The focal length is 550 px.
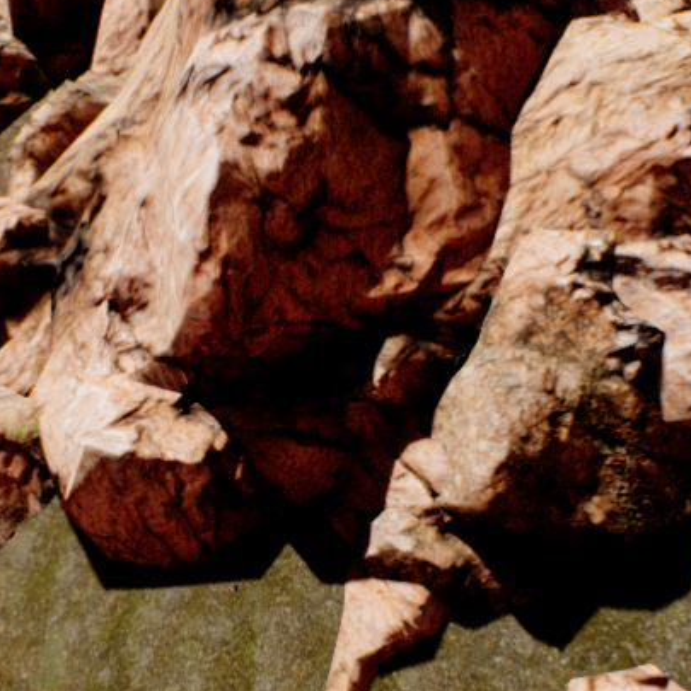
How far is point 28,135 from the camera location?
1930 cm

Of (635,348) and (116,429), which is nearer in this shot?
(635,348)

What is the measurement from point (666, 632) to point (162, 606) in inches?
375

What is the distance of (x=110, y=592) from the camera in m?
12.0

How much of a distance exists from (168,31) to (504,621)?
1751 centimetres

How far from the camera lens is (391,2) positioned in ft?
37.1

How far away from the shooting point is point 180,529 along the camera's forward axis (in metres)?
11.4

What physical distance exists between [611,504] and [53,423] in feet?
40.3

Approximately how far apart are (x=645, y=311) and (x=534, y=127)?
4288 millimetres

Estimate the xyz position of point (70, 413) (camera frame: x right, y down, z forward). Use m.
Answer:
(-6.97, 1.74, 12.87)

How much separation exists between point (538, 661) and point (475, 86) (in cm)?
1049

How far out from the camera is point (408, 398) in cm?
1122

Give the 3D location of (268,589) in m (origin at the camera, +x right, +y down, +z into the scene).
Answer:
(-1.63, 5.13, 10.86)

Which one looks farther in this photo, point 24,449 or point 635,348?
point 24,449

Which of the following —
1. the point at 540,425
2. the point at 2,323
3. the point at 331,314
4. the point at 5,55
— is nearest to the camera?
the point at 540,425

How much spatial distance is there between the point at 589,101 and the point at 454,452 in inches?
256

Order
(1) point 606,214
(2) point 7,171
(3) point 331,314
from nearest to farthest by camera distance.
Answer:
(1) point 606,214, (3) point 331,314, (2) point 7,171

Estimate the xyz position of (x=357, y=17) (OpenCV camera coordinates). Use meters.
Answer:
(0.12, -6.10, 11.10)

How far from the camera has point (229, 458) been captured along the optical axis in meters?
11.2

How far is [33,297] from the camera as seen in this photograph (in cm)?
1682

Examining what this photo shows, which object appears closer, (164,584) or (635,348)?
(635,348)

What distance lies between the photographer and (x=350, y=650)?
9.59m

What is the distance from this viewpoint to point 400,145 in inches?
448
